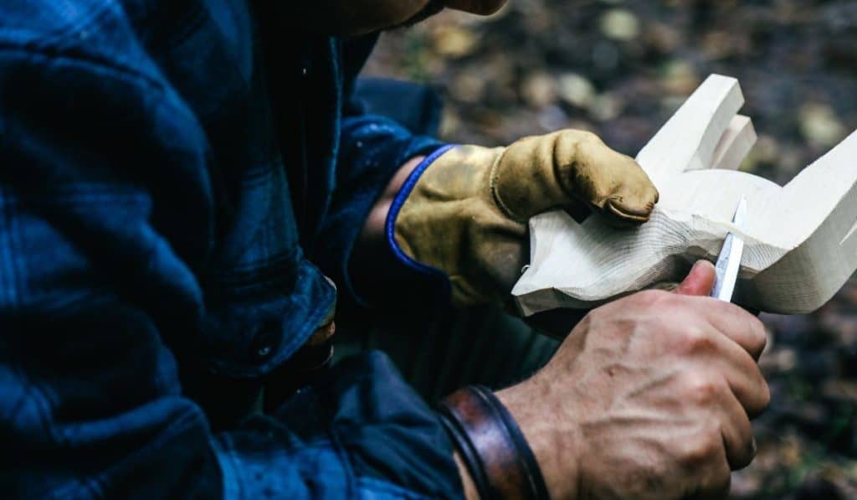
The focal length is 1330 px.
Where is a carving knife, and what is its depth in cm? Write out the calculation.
Location: (730, 257)
Edge pixels: (721, 299), (743, 198)
Size in pixels = sqrt((743 - 721)**2 + (299 - 198)**2) = 103 px
Physical size ~ 5.8 cm
Distance = focal length * physical size / size in pixels = 1330 * 5.8 / 103 = 74.9 cm
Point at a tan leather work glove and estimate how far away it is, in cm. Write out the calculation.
Location: (503, 202)
Edge pixels: (397, 243), (634, 163)
Size in pixels = sqrt((634 - 397)**2 + (243 - 163)**2) = 250 px
Physical size ~ 15.9 cm
Distance = focal length * physical size / size in pixels = 1330 * 15.9 / 250 = 84.6 cm
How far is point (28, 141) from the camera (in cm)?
60.5
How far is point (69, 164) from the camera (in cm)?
61.6
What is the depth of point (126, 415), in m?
0.64
